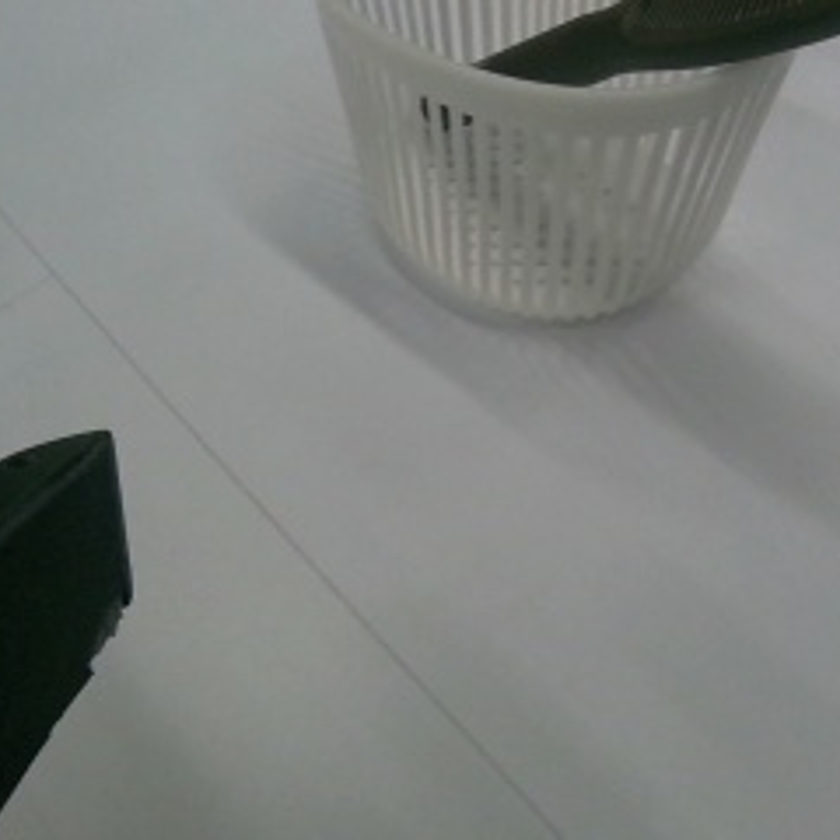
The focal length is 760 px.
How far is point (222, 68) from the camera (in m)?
0.334
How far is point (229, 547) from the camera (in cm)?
22.2
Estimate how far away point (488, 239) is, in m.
0.218
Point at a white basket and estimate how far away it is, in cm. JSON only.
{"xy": [547, 187], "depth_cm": 19.2}
